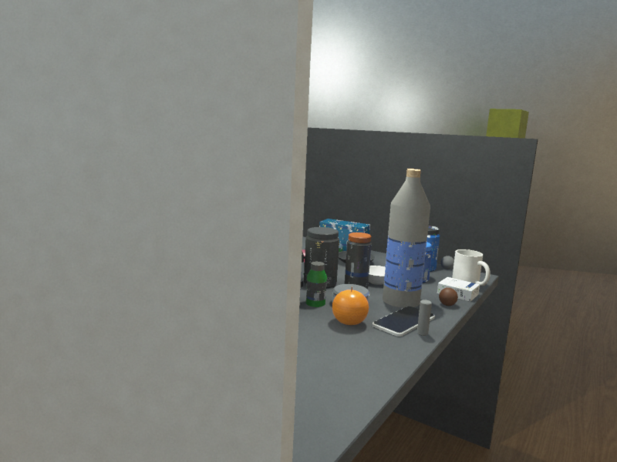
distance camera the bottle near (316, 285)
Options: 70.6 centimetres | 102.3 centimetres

102.3 centimetres

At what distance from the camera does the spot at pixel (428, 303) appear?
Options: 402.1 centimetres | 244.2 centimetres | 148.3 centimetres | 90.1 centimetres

90.1 centimetres

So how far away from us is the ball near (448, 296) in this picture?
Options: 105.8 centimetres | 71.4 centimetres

105.8 centimetres

